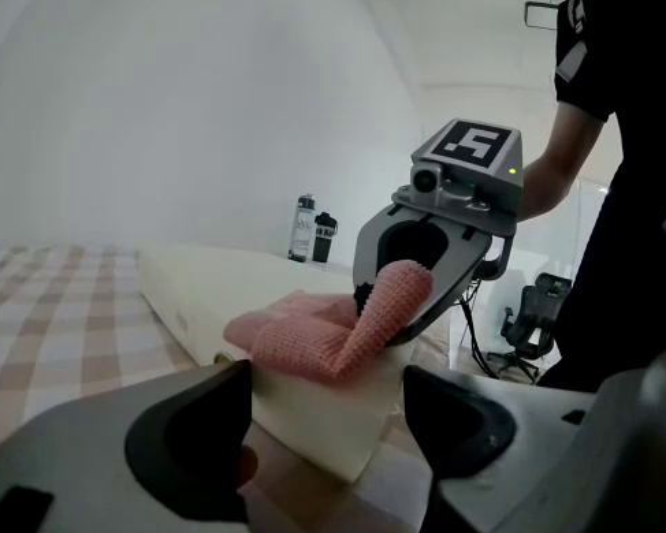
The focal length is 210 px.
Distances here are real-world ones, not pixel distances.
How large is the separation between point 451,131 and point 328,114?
0.93 meters

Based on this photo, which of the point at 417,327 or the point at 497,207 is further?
the point at 497,207

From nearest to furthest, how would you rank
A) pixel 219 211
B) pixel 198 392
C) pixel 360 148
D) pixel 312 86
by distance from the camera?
pixel 198 392 < pixel 219 211 < pixel 312 86 < pixel 360 148

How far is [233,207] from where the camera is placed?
59.9 cm

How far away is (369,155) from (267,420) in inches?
56.03

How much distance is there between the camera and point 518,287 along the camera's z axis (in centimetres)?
263.7

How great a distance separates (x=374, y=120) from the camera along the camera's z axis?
1.18 meters

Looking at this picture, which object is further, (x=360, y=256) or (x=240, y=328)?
(x=360, y=256)

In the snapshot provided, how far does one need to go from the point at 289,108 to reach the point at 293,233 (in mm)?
492

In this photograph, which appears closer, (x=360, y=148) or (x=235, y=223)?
(x=235, y=223)

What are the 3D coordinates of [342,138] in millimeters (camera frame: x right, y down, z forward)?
(51, -664, 963)

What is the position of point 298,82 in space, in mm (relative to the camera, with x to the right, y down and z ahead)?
(-135, -731, 646)

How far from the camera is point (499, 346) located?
2764 mm

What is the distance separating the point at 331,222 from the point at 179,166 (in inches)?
25.48

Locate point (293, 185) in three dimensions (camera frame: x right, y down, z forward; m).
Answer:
(-0.158, -0.326, 0.781)

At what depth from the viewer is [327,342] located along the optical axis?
0.07 metres

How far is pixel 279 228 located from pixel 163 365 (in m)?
0.69

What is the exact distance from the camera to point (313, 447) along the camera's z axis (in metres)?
0.10

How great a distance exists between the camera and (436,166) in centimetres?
13.2

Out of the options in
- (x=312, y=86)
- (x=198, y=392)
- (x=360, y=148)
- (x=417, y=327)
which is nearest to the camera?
(x=198, y=392)

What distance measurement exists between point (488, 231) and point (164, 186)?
2.094 ft

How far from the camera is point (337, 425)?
0.08 m

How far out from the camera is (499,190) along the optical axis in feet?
0.37
